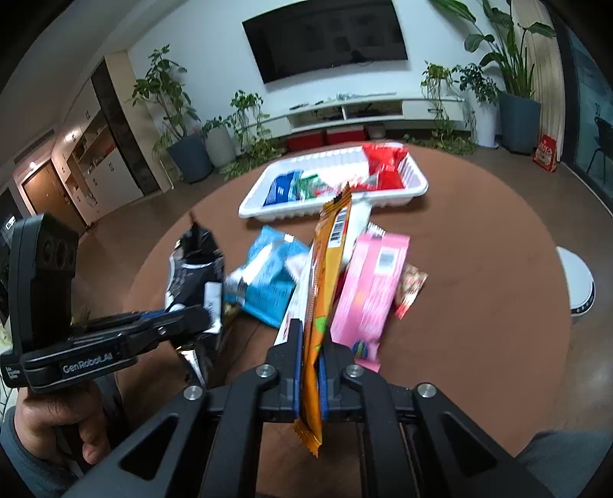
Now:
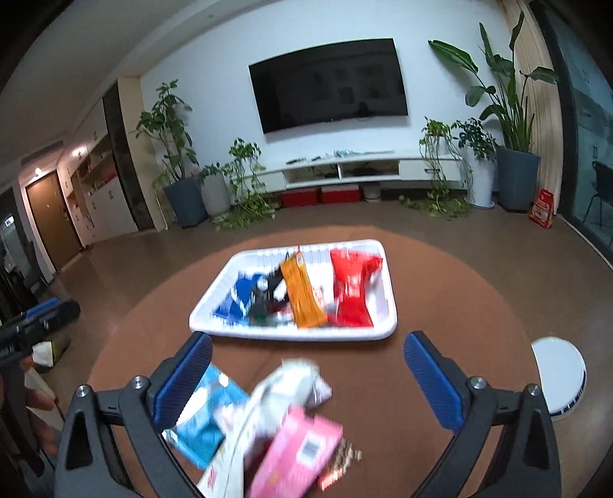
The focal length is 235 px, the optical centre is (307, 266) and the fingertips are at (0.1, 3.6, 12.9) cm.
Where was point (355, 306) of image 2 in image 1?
[391, 178]
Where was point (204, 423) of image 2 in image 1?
[276, 271]
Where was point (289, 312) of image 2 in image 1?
[332, 190]
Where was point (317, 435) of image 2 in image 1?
[389, 247]
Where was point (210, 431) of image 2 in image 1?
[283, 280]
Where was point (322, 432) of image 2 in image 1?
[392, 245]
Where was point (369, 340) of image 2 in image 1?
[405, 203]
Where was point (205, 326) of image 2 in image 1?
[256, 211]
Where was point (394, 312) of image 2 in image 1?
[425, 180]
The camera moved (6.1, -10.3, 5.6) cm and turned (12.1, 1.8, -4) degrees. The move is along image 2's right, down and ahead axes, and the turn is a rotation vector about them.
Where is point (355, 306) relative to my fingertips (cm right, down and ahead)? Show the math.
In image 1: (391, 178)
Lens distortion: too large to triangulate
Depth by eye ≈ 28.0 cm
Right of the camera ≈ 5.8 cm
Down from the camera ≈ 5.0 cm
Offset = (right, down, depth) - fingertips = (5.8, 5.0, 28.0) - (0.1, 3.6, 12.9) = (5.7, 1.4, 15.1) cm
Between the fingers? no
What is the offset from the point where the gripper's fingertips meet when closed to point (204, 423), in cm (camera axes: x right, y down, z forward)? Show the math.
In image 1: (276, 271)
Lens distortion: too large to triangulate
Depth by eye ≈ 19.9 cm
Right of the camera ≈ -11.5 cm
Down from the camera ≈ 17.4 cm
Offset = (right, down, depth) - fingertips = (-11.5, 17.4, 19.9) - (0.1, 3.6, 12.9) = (-11.6, 13.8, 7.0) cm
Between the fingers? no
